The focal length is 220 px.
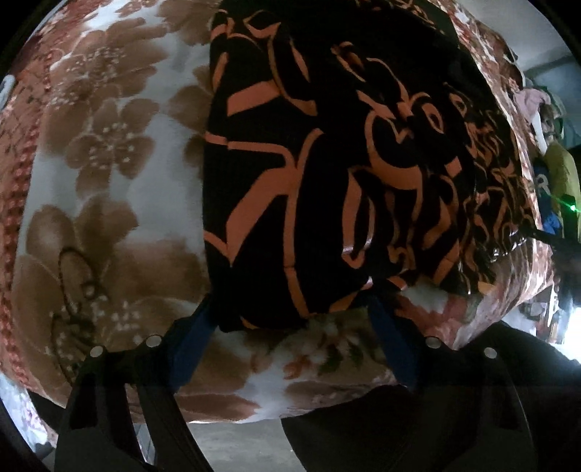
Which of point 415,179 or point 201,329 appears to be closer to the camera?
point 201,329

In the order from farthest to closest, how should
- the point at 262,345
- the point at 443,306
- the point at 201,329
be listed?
the point at 443,306, the point at 262,345, the point at 201,329

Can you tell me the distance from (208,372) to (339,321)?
8.4 cm

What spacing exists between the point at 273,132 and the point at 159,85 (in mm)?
114

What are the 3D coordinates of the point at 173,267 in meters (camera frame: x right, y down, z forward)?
(-0.070, 0.015, 0.115)

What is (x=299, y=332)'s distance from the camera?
120 millimetres

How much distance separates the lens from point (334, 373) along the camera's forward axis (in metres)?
0.121

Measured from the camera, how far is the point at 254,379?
106mm

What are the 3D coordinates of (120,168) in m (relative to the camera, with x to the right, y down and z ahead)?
(-0.115, -0.048, 0.109)

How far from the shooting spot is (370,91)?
13.3cm

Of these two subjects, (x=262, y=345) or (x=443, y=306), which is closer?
(x=262, y=345)

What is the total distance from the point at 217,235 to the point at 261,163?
3.9 centimetres

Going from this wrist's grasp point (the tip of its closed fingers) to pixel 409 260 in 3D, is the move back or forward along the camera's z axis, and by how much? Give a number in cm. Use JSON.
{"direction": "forward", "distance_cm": 2.2}

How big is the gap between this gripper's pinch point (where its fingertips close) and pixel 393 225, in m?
0.080

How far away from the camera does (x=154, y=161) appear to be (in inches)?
4.52

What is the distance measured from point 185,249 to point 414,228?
15.2cm

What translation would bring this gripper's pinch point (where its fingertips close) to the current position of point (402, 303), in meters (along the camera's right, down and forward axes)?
(0.080, 0.011, 0.016)

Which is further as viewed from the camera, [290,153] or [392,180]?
[392,180]

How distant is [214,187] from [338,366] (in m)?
0.125

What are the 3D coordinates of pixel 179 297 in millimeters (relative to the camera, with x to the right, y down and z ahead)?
(-66, 32, 114)

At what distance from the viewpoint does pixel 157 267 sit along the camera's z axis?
0.112 metres

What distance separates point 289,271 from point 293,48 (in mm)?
161

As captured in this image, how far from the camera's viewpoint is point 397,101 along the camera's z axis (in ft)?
0.492

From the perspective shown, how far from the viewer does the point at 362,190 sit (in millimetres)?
119

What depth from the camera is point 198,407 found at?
0.098m

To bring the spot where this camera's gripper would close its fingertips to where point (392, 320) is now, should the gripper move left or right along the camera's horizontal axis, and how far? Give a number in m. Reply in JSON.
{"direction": "right", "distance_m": 0.041}

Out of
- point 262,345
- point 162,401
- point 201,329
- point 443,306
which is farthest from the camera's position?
point 443,306
